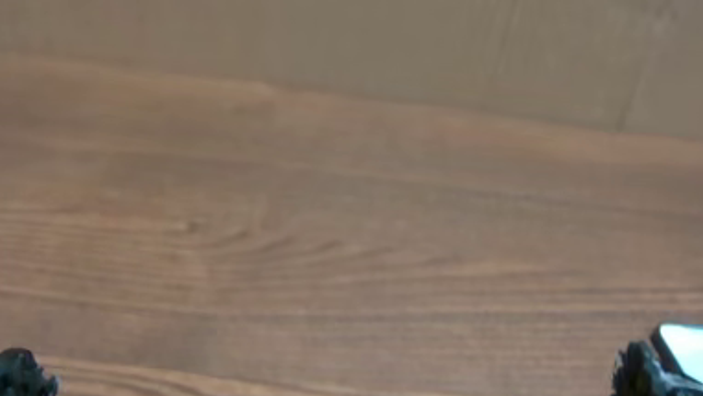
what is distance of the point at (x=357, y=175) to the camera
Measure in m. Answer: 0.483 m
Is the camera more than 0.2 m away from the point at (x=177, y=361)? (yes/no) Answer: yes
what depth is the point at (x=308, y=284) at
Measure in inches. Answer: 14.4 in
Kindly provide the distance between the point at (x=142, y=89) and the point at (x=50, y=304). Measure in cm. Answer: 29.6 cm
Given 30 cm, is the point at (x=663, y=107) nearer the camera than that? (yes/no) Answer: no
